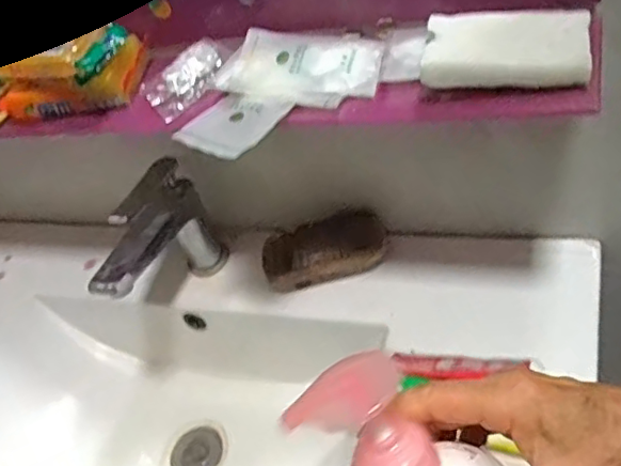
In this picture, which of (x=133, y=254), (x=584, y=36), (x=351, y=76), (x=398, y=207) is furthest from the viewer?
(x=398, y=207)

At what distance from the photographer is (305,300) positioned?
639 mm

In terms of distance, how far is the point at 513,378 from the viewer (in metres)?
0.283

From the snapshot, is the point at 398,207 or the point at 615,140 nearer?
the point at 615,140

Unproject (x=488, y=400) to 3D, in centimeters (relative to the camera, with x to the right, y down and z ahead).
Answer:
(7.9, 7.4, 28.4)

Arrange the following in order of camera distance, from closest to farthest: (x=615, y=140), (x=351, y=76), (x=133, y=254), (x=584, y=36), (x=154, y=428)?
(x=584, y=36)
(x=351, y=76)
(x=615, y=140)
(x=133, y=254)
(x=154, y=428)

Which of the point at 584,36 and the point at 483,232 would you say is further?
the point at 483,232

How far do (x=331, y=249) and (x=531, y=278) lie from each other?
188 millimetres

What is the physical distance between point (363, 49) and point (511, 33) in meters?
0.110

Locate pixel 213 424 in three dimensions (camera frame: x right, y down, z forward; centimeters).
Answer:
(-10.9, 21.6, 72.5)

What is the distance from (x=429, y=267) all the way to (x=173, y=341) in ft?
1.027

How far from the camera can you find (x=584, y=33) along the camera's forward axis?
1.302 feet

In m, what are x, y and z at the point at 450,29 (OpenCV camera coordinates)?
(0.091, -0.132, 0.416)

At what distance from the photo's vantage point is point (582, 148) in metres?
0.545

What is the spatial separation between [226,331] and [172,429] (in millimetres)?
147

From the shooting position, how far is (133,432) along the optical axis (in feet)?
2.424

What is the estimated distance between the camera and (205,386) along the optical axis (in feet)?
2.468

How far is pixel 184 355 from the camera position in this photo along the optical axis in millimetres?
751

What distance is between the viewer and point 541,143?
1.809 feet

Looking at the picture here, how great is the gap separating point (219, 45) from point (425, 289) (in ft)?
0.939

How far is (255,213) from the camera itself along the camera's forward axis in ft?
2.283

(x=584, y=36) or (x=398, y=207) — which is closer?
(x=584, y=36)

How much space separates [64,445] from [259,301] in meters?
0.286
